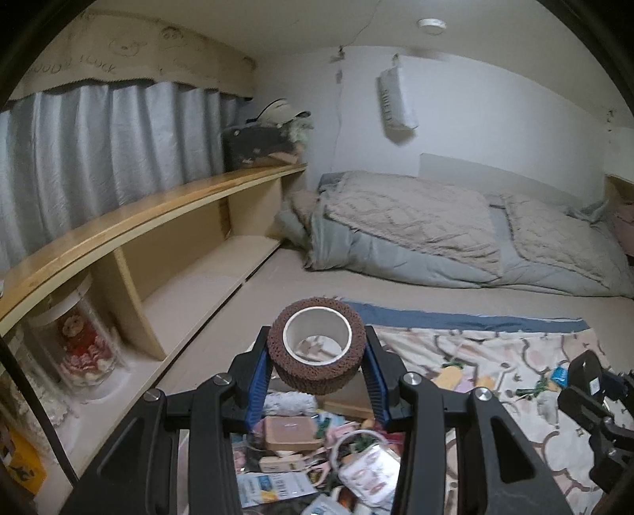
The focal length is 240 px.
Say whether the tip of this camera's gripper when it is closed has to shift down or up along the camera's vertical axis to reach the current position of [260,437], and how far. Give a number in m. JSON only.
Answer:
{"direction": "down", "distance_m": 0.195}

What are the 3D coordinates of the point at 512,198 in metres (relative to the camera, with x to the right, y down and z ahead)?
(0.922, -0.342, 0.821)

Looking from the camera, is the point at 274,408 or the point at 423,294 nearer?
the point at 274,408

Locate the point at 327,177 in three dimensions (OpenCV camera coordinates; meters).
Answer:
(0.063, -0.460, 1.123)

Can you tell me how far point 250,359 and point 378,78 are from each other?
124.3 centimetres

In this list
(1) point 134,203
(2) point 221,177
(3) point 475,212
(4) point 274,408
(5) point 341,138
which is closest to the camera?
(4) point 274,408

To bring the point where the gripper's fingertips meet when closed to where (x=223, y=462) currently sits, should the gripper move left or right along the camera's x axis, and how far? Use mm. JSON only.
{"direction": "left", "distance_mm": 22}

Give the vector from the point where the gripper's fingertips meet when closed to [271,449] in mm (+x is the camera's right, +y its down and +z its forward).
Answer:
(-56, 193, 119)

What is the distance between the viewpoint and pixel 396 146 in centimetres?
98.8

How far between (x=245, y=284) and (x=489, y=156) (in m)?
1.227

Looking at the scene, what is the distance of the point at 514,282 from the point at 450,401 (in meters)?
0.943

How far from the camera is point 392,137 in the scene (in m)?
0.973

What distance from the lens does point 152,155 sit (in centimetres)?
57.3

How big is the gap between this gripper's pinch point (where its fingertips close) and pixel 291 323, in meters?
0.028

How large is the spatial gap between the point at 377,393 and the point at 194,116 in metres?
1.022

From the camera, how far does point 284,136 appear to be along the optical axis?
0.895 metres

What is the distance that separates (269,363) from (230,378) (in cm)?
2.5

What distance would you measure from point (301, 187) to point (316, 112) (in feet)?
1.316

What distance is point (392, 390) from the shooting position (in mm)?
71

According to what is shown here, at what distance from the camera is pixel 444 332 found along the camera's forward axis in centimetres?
49.6

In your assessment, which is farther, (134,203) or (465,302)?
(465,302)

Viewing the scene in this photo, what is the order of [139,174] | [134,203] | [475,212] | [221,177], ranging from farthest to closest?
[475,212], [221,177], [139,174], [134,203]

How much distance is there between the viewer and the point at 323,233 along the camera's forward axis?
0.767m

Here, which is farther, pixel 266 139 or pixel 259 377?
pixel 266 139

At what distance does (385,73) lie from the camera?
0.771 m

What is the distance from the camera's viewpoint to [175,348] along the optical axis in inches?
17.14

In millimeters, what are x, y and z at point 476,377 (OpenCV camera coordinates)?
(338, 221, 392)
